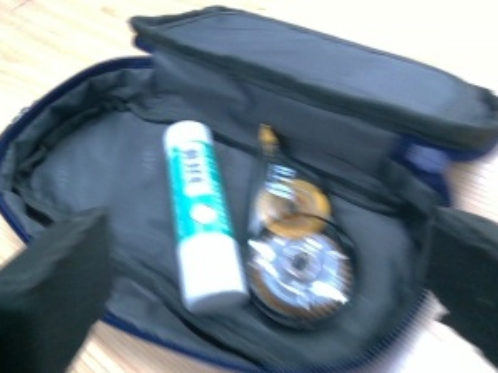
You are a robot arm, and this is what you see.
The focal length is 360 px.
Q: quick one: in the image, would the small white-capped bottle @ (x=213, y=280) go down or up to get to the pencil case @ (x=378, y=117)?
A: up
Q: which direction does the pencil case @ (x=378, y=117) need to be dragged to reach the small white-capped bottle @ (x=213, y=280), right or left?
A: left
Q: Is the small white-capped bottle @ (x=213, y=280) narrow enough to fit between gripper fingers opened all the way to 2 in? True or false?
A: true
